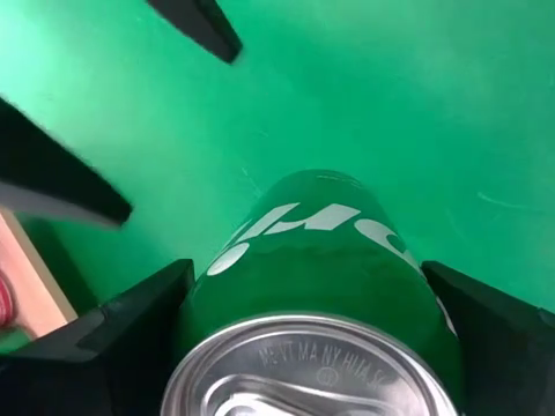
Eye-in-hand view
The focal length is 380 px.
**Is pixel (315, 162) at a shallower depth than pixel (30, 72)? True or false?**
true

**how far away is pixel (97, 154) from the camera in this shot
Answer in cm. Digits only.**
33.9

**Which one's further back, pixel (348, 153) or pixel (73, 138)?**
pixel (73, 138)

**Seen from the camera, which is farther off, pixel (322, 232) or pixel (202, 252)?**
pixel (202, 252)

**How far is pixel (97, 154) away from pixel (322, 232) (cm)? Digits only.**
32.2

